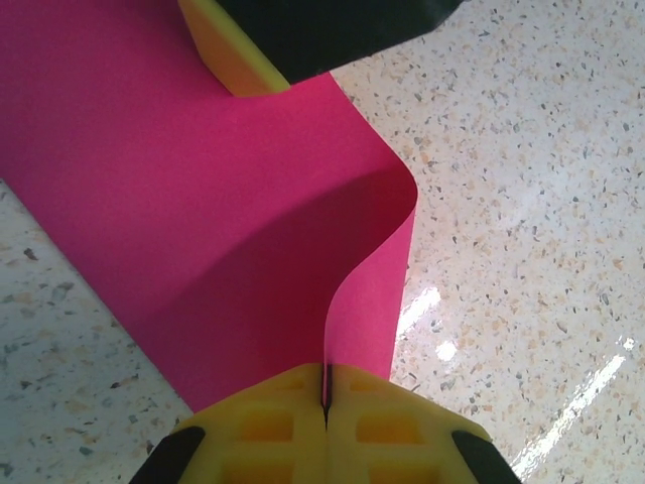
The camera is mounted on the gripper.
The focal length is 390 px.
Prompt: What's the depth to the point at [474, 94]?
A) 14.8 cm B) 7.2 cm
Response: A

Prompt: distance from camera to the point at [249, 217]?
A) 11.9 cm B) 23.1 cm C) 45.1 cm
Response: A

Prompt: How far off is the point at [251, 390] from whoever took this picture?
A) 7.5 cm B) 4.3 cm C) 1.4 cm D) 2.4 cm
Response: A

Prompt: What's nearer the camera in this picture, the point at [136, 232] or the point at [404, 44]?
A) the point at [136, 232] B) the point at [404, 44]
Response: A

